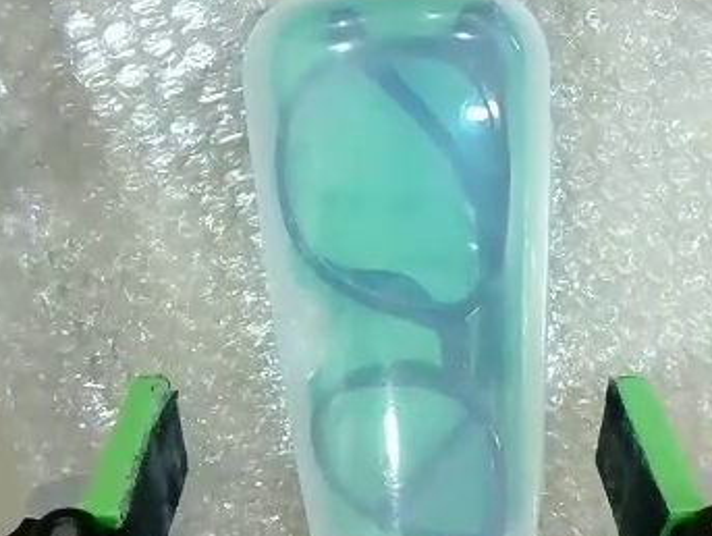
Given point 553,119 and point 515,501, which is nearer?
point 553,119

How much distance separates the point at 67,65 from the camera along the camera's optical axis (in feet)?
0.55

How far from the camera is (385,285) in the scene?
0.517 feet

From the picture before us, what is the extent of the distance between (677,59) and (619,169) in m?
0.03

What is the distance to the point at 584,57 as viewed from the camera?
0.16 metres

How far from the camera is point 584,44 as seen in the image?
157 millimetres

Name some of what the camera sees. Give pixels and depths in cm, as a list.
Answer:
- mint green translucent eyeglass case [397, 208]: 15.1 cm

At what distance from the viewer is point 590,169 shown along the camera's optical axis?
0.17 meters

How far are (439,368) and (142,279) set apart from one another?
3.14 inches

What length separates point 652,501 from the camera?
105 mm

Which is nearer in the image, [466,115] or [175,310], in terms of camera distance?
[466,115]

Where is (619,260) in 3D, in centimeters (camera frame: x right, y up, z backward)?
(6.4, 0.1, -17.7)

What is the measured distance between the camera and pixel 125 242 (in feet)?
0.61

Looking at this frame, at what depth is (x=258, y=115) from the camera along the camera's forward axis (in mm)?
161

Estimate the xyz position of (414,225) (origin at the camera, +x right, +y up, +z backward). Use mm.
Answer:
(12, 9, -152)

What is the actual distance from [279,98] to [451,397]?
0.08 metres

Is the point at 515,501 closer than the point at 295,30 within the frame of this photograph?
No
